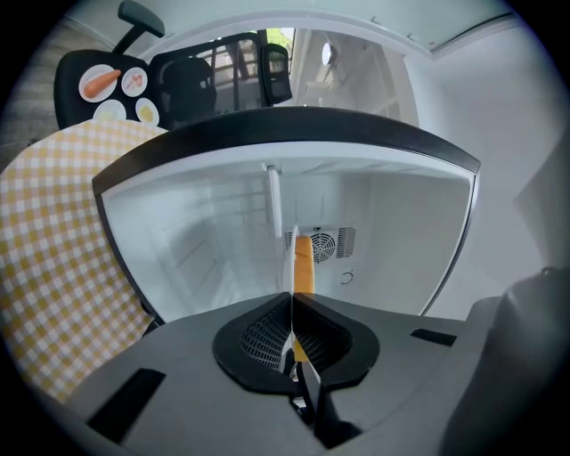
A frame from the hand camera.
(1) Which is the far one, the spot at <240, 266> or the spot at <257, 190>?
Solution: The spot at <240, 266>, by depth.
(2) What's the z-distance of the spot at <337, 269> from the camera? Use centimeters.
Solution: Somewhere near 36 cm.
(3) quick q: the spot at <378, 139> farther from cam than the spot at <226, 213>? Answer yes or no.
Solution: No.
(4) Work out how far the spot at <240, 266> is from the spot at <378, 139>. Use centimeters.
Solution: approx 37 cm
(5) what is distance of the spot at <207, 142> to the camera
Use centimeters.
Solution: 6 cm from the camera.
(6) How far away does the spot at <206, 234> sit from the point where this was shot? Use centimeters.
Solution: About 26 cm.
(7) Distance of the spot at <337, 269> relative to the spot at <257, 190>? Use centimeters.
Solution: My estimate is 30 cm.
